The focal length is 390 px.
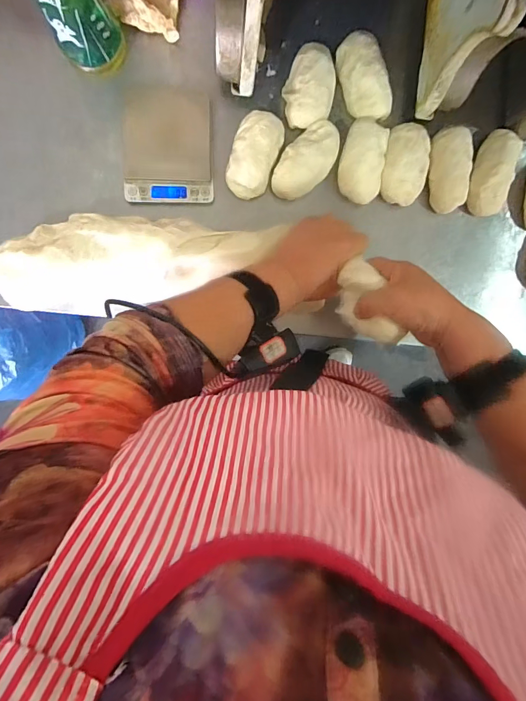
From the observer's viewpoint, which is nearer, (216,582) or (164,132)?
(216,582)

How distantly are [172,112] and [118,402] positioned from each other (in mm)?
362

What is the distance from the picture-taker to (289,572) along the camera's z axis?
19.0cm

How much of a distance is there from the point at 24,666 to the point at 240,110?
0.538 meters

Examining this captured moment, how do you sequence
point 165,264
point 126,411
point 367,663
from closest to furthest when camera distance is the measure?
point 367,663 → point 126,411 → point 165,264

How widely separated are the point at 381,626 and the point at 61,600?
138mm

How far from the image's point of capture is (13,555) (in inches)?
6.74

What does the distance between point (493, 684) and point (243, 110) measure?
0.555 metres

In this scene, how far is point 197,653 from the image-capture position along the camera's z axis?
157 millimetres

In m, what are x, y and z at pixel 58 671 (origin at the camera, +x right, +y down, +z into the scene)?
(-0.070, 0.110, 0.135)

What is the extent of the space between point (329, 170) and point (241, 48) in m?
0.154

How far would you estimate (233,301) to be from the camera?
14.12 inches

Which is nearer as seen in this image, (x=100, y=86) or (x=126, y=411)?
(x=126, y=411)

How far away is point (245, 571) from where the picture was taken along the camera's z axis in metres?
0.184

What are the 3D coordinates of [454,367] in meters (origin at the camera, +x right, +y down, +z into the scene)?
(0.178, 0.015, 0.365)

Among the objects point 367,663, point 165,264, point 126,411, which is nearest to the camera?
point 367,663

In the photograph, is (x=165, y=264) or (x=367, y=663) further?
(x=165, y=264)

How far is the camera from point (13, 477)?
0.205m

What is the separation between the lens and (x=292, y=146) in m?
0.461

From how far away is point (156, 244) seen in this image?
437 millimetres

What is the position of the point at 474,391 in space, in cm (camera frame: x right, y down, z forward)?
(19.8, 3.9, 36.8)

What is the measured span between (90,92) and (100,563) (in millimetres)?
520

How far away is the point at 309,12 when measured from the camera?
0.476m
